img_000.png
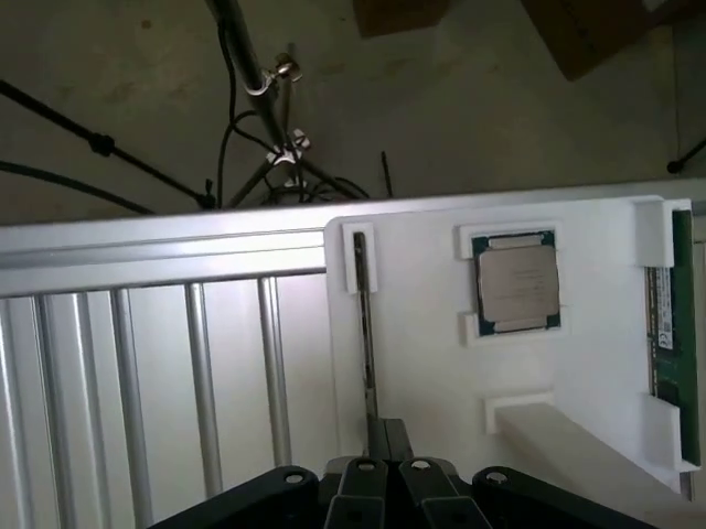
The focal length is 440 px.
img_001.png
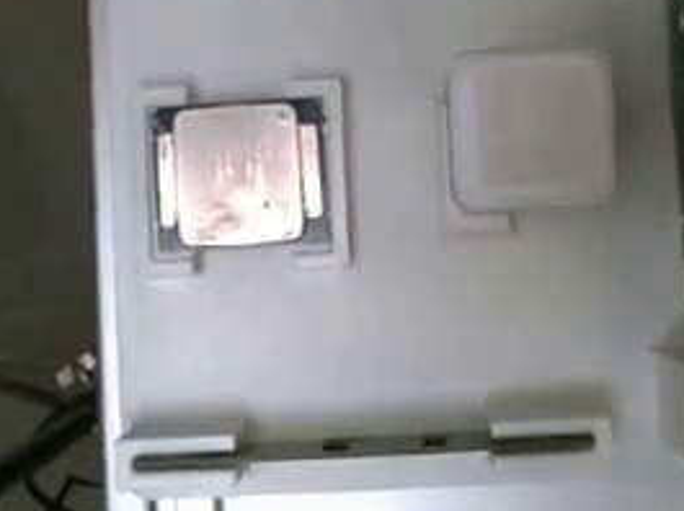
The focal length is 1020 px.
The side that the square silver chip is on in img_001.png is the left.
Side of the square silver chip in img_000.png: right.
